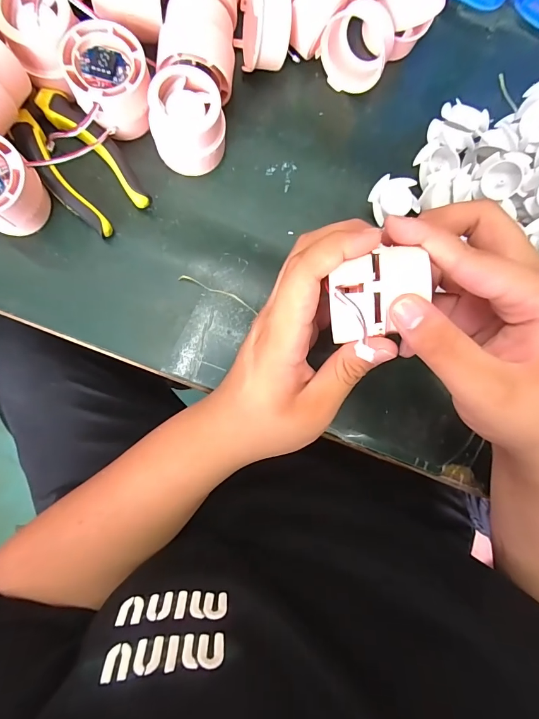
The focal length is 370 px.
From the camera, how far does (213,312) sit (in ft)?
0.950

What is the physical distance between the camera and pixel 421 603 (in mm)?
240

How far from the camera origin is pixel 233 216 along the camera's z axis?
11.66 inches

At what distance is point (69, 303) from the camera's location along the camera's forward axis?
0.910 ft

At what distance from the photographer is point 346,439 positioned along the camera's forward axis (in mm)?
295

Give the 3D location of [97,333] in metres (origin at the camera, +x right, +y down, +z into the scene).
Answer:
(-0.131, -0.020, 0.281)

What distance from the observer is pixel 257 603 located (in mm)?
226

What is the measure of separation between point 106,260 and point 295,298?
17.4cm

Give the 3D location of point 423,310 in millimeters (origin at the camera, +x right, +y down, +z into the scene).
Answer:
(77, -25, 182)

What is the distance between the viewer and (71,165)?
0.283 meters

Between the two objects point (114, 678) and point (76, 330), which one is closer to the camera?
point (114, 678)

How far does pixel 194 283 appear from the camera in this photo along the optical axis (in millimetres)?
286

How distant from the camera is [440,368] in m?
0.181

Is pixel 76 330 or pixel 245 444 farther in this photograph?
pixel 76 330

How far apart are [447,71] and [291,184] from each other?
0.179 metres

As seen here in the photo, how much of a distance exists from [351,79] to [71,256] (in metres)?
0.268

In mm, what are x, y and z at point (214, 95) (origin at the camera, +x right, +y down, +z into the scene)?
(-37, -179, 250)

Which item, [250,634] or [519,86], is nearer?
[250,634]

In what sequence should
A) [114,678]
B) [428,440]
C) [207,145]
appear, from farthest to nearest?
[428,440] → [207,145] → [114,678]

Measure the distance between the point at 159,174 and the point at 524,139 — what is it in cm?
28.6

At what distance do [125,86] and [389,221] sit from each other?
7.80 inches

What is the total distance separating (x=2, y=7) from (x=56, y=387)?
0.321 m

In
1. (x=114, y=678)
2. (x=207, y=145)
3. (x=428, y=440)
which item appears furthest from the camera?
(x=428, y=440)
